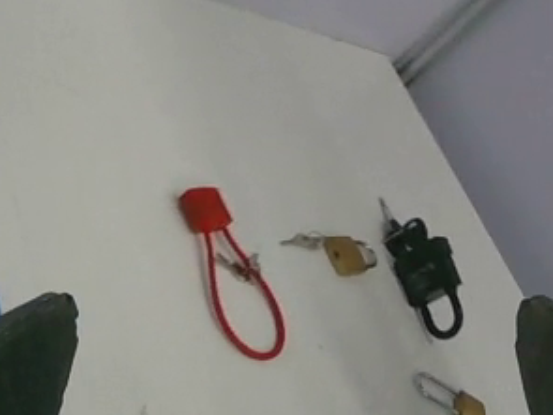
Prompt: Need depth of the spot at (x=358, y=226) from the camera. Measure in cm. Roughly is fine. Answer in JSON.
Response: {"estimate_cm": 70}

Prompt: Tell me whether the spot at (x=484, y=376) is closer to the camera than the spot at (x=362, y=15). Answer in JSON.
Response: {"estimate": true}

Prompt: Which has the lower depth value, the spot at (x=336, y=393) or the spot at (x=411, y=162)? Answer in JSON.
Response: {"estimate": "spot at (x=336, y=393)"}

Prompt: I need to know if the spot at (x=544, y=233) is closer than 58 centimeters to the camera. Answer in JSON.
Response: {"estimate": false}

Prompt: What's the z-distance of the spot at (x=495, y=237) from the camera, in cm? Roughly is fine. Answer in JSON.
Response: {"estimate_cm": 92}

